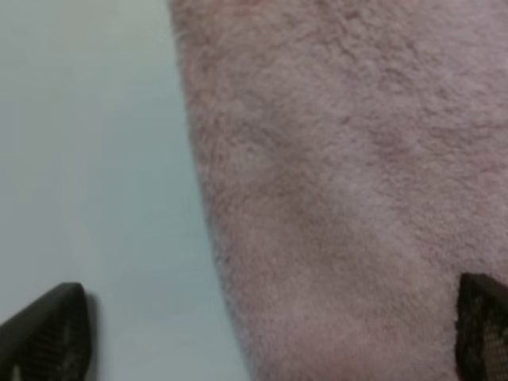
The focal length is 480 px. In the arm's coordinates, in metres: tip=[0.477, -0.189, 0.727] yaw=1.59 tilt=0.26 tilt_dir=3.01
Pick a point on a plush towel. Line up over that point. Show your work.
Plush towel: at (348, 119)
Going straight down, the gripper lands at: (270, 315)
Error right in the picture ≈ 0.017 m
Error up in the picture ≈ 0.049 m
Picture right, in the arm's axes = (cos(yaw), sin(yaw)) = (cos(1.59), sin(1.59)) = (-0.019, 1.000)
Picture up, in the arm's axes = (-sin(yaw), cos(yaw)) = (-1.000, -0.019)
Move = error right * picture right + error up * picture up = 0.017 * (-0.019, 1.000) + 0.049 * (-1.000, -0.019) = (-0.049, 0.016) m
Target = tip + move = (0.477, -0.189) + (-0.049, 0.016) = (0.428, -0.173) m
Distance to move = sqrt((-0.049)^2 + 0.016^2) = 0.052 m
Lined up before the move (within 0.02 m)? 0.052 >= 0.02, so no
